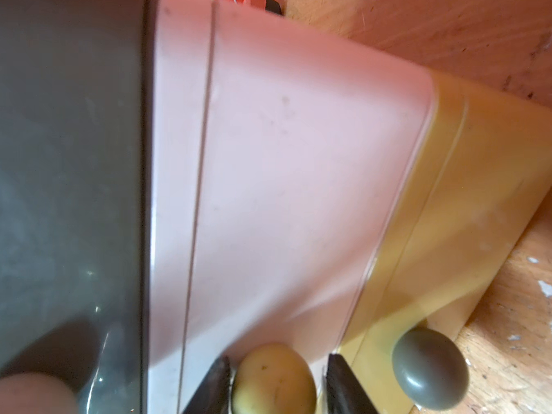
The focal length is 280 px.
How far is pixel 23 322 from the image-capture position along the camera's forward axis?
62 mm

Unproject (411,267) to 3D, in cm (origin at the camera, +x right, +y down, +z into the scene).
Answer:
(5.0, 2.1, 9.9)

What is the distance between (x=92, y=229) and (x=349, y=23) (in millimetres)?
276

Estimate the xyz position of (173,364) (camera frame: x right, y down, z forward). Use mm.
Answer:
(-31, 44, 82)

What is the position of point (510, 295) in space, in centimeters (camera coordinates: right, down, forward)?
(10.4, 3.7, 11.9)

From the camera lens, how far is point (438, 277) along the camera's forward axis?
10.7 cm

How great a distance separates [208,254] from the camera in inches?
2.81

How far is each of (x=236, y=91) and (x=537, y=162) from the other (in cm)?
10.7

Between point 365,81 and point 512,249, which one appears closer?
point 365,81

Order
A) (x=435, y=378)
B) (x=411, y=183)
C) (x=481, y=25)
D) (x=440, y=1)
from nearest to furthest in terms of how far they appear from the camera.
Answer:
(x=411, y=183) → (x=435, y=378) → (x=481, y=25) → (x=440, y=1)

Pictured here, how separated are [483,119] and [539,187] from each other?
4.8cm

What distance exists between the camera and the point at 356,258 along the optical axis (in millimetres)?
88

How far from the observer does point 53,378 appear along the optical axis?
6.9 cm

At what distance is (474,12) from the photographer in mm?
144

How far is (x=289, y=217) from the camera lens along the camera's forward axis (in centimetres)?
7.4

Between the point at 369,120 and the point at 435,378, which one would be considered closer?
the point at 369,120

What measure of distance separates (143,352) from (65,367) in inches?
0.71

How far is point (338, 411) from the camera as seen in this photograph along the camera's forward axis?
0.081 m

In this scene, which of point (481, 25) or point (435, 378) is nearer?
point (435, 378)

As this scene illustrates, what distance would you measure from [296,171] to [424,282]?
0.241ft

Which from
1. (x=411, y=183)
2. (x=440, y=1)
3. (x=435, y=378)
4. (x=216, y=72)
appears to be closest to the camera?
(x=216, y=72)

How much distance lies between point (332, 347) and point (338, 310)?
0.73 inches

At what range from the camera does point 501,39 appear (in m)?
0.130
